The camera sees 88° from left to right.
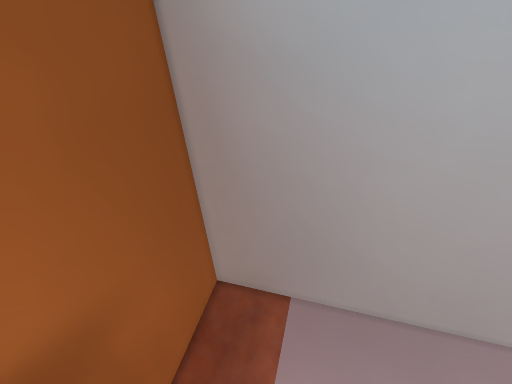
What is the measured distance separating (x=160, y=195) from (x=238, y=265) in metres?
0.56

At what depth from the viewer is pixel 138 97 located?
0.61 meters

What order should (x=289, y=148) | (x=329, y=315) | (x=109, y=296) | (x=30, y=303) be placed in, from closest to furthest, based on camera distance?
1. (x=30, y=303)
2. (x=109, y=296)
3. (x=289, y=148)
4. (x=329, y=315)

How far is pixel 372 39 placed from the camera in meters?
0.54

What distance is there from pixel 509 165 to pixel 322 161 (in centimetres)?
42.2

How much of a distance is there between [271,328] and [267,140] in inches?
31.02

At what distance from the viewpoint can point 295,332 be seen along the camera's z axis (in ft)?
3.55

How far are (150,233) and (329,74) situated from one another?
0.60 m

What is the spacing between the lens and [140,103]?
2.020 ft

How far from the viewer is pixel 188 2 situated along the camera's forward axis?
59.4 cm

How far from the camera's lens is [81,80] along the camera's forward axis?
0.47 meters

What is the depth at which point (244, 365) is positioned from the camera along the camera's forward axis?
99.5 centimetres

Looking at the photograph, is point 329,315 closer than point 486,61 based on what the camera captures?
No

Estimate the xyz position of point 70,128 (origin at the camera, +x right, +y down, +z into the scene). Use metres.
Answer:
(-0.319, -0.109, 0.458)

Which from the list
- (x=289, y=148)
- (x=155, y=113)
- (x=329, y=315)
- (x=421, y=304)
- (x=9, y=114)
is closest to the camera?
(x=9, y=114)

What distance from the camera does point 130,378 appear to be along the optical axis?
28.37 inches

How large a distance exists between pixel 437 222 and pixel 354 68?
1.647 ft

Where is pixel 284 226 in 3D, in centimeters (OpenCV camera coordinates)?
(10.1, 12.2, 94.1)

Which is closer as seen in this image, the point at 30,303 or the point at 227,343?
the point at 30,303

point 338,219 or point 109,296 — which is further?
point 338,219

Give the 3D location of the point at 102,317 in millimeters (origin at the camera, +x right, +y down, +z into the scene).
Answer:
(-340, 278, 591)

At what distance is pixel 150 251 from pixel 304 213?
1.580 ft

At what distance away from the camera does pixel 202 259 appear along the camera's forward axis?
1084mm
